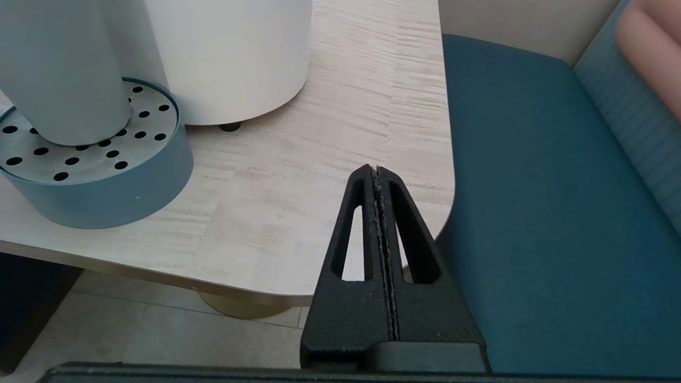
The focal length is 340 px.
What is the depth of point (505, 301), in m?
0.490
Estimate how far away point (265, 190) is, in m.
0.272
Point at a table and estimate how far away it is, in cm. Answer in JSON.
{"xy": [298, 176], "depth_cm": 28.9}
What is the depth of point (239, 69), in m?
0.276
